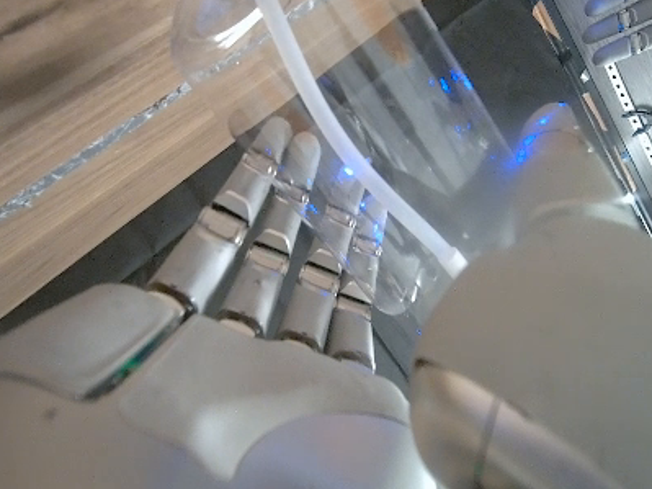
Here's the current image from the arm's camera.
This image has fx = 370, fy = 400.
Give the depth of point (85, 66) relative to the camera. 6.1 in.
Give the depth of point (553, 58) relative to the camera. 34.5 in.
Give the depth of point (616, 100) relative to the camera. 77.8 in.
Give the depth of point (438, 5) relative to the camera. 28.3 in.
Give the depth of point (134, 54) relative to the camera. 6.8 in.
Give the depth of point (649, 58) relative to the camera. 70.4 in.
